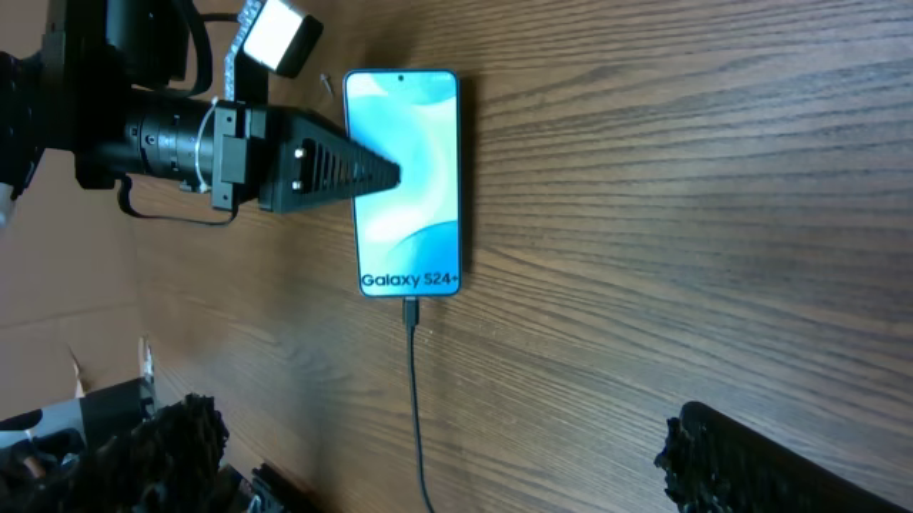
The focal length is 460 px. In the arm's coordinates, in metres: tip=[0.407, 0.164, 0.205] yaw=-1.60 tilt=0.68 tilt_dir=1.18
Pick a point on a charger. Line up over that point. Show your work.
Charger: at (415, 399)
Spot straight below the gripper: (680, 258)
Error right in the picture ≈ -0.205 m
Error up in the picture ≈ -0.159 m
Picture right, in the arm's axes = (cos(yaw), sin(yaw)) = (cos(-1.60), sin(-1.60)) = (-0.029, -1.000)
Picture up, in the arm's axes = (-sin(yaw), cos(yaw)) = (1.000, -0.029)
Move = error right × picture right + error up × picture up = -0.205 × (-0.029, -1.000) + (-0.159) × (1.000, -0.029) = (-0.153, 0.210) m
Target = tip + move = (0.407, 0.164) + (-0.153, 0.210) = (0.254, 0.374) m
Length of the move = √((-0.153)² + 0.210²) = 0.260 m
Lined up already (within 0.02 m)? 0.260 ≥ 0.02, so no
